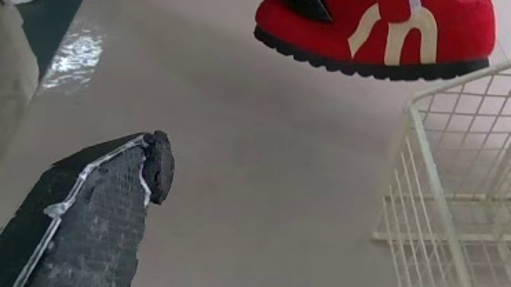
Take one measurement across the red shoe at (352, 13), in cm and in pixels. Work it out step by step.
Real span ~ 14.8 cm
Edge pixels: (262, 3), (493, 29)
Apparent span = sqrt((493 - 262)**2 + (29 - 3)**2) = 232 px
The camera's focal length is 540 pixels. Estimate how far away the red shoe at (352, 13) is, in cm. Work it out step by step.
Depth = focal length * real span / apparent span = 540 * 14.8 / 232 = 34.4 cm
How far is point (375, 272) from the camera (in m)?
0.30
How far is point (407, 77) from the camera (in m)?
0.32
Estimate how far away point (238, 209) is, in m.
0.32
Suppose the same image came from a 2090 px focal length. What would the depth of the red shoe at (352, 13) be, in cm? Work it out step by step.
Depth = focal length * real span / apparent span = 2090 * 14.8 / 232 = 133.3 cm
